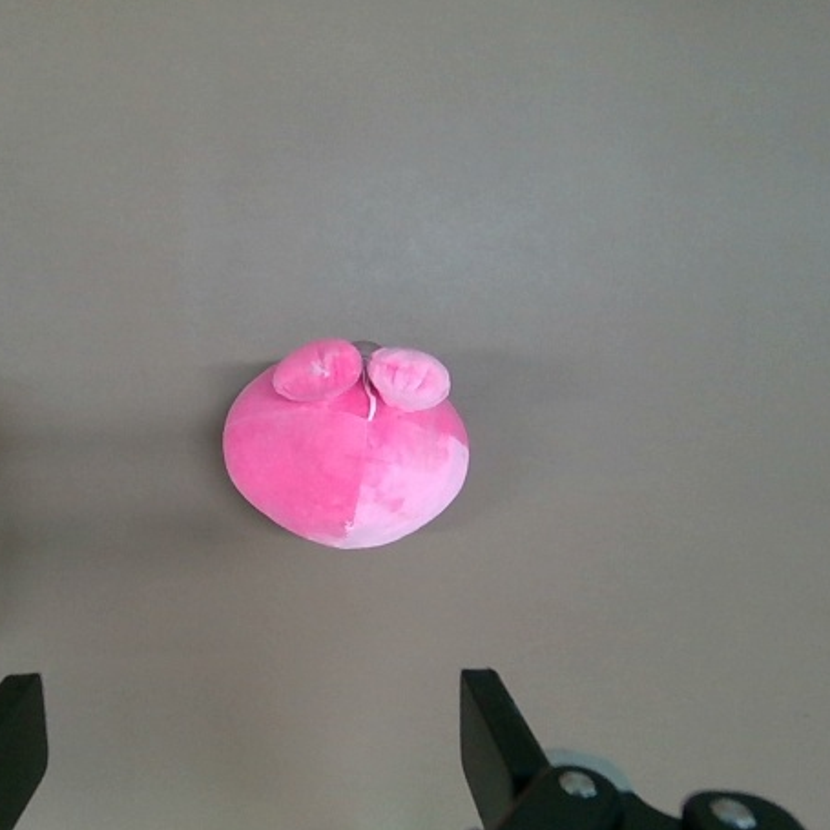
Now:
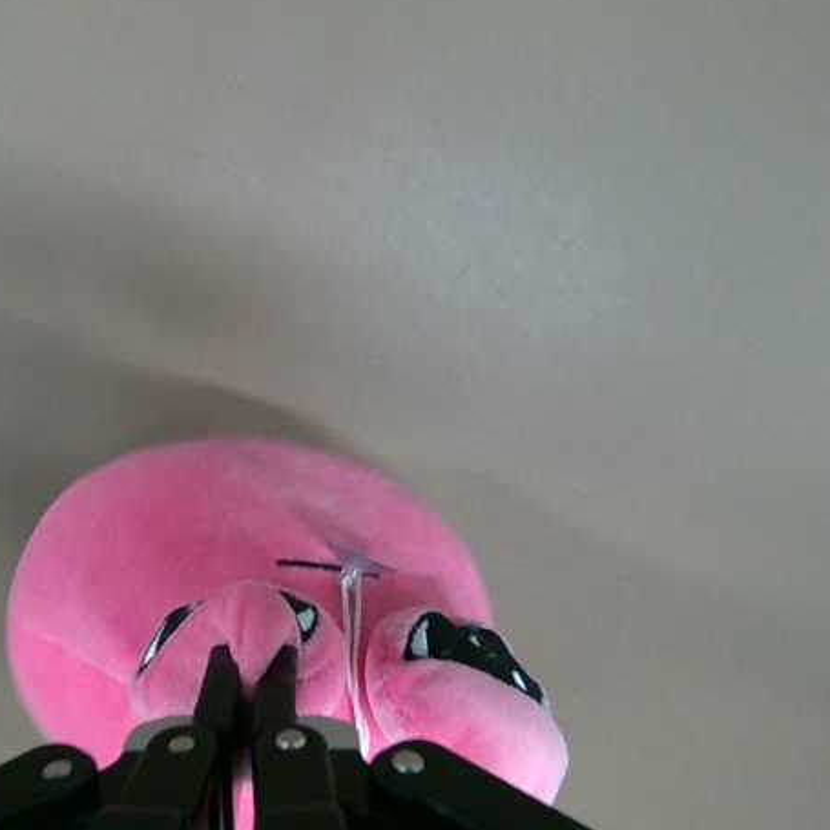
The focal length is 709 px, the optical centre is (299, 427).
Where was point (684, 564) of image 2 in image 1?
[573, 357]
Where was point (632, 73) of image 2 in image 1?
[406, 94]
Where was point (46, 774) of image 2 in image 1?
on the gripper
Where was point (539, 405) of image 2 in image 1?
[439, 296]
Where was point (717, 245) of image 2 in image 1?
[498, 163]
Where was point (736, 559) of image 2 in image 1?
[602, 341]
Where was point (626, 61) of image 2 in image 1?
[400, 88]
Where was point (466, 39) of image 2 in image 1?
[308, 113]
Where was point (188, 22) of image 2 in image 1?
[156, 165]
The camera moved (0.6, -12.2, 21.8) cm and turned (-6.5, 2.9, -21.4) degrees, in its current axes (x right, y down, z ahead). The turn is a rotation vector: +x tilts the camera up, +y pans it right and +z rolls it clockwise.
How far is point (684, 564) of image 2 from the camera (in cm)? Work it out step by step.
In image 1: (573, 357)
Lens distortion: small
Corrected for the turn = (573, 357) rotated by (6.5, -2.9, 21.4) degrees = (557, 377)
Parallax in y = 377 - 564 = -187 px
Pixels from centre = 377 - 427 = -50 px
Depth = (focal length * move down - pixels from centre * move ahead) / parallax = (709 * (-12.2) - (-50) * 21.8) / (-187) = (-8649.8 - (-1090)) / (-187) = -7559.8 / (-187) = 40.4 cm
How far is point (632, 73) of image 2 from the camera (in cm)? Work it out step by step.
In image 1: (406, 94)
Lens distortion: small
Corrected for the turn = (406, 94) rotated by (6.5, -2.9, 21.4) degrees = (510, 56)
Parallax in x = 510 - 632 = -122 px
Pixels from centre = 510 - 299 = 211 px
Depth = (focal length * move right - pixels from centre * move ahead) / parallax = (709 * 0.6 - 211 * 21.8) / (-122) = (425.4 - 4599.8) / (-122) = -4174.4 / (-122) = 34.2 cm
